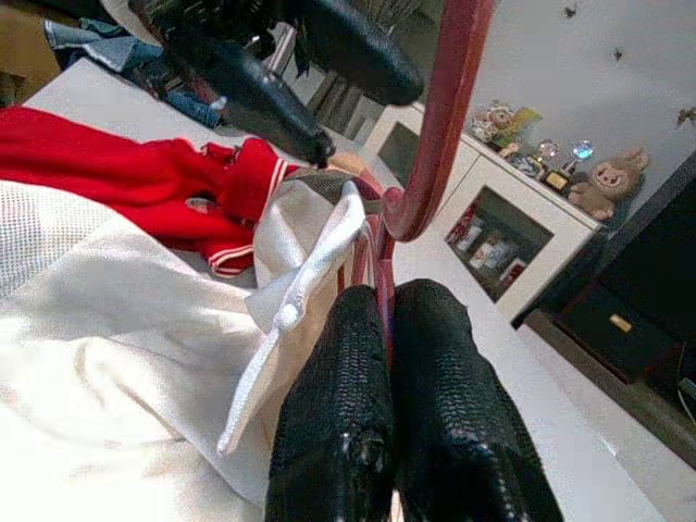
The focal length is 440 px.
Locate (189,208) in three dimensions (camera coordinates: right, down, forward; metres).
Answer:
(-0.138, -0.041, 0.381)

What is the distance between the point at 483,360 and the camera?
6.8 cm

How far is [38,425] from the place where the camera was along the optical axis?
19.5 centimetres

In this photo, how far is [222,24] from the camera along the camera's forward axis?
6.56 inches

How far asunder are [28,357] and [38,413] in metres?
0.03

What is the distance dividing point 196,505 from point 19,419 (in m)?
0.09

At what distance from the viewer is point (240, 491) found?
0.21 meters

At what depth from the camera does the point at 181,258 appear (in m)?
0.38

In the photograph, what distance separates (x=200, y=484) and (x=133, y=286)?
141 mm

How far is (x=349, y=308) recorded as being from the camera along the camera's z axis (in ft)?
0.25

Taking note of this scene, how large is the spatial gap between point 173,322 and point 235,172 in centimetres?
14.3

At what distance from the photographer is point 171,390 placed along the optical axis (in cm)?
23.0

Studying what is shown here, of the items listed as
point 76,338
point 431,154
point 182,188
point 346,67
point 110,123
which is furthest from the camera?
point 110,123

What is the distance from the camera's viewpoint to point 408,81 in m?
0.15

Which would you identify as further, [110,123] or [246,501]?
[110,123]

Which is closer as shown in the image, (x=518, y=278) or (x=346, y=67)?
(x=346, y=67)

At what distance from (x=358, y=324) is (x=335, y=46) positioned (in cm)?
13.1

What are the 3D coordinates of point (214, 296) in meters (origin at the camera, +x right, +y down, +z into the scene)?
(-0.098, 0.031, 0.322)

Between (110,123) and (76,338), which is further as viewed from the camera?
(110,123)

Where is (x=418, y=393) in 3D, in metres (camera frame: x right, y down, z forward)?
(0.010, 0.020, 0.062)

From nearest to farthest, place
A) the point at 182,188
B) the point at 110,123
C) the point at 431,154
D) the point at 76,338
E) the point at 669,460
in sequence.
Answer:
the point at 431,154, the point at 76,338, the point at 182,188, the point at 110,123, the point at 669,460

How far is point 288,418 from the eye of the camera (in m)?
0.06
